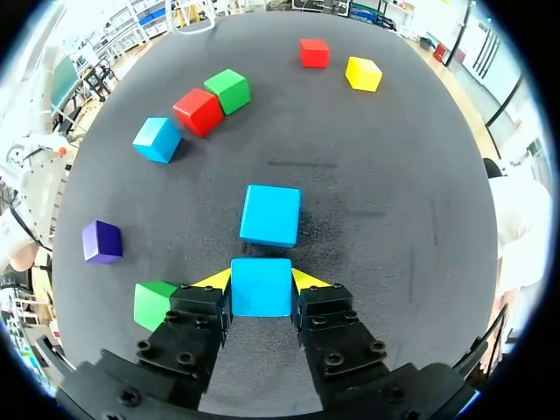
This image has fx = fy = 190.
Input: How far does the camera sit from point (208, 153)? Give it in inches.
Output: The depth is 5.8 inches.
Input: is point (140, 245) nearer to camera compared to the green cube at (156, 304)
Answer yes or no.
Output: No.
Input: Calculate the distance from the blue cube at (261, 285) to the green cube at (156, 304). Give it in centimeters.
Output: Somewhere around 6.8 centimeters.
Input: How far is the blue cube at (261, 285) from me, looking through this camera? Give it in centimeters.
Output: I'd estimate 8.1 centimeters.
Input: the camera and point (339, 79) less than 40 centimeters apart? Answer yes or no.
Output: Yes.
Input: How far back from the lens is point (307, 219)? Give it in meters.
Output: Its depth is about 0.125 meters.
